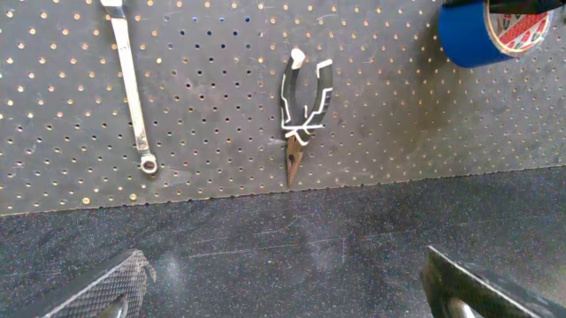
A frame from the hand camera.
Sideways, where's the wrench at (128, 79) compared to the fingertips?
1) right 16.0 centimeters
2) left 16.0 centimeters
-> 2) left 16.0 centimeters
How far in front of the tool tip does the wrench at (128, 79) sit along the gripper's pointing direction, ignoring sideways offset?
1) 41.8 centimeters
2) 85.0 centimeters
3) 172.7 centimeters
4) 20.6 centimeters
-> 4) 20.6 centimeters
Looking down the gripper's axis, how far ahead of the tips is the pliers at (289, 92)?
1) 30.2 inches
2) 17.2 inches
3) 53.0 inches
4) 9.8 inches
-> 4) 9.8 inches
